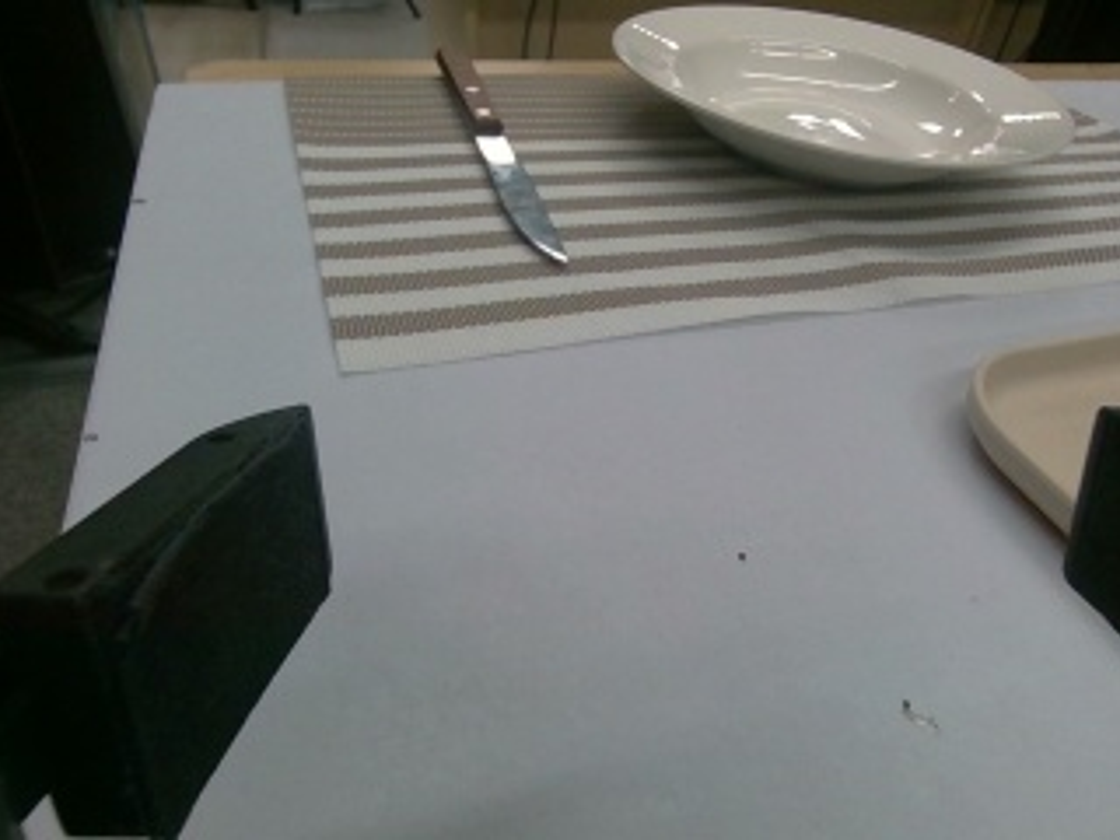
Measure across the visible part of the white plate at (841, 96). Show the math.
Physical size ≈ 19.3 cm
Opposite edges: (616, 55), (1063, 145)
Size in pixels = √((1063 − 616)² + (145 − 55)²) = 456 px
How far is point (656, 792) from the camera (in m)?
0.131
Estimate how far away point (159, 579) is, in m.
0.060
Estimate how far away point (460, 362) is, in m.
0.213
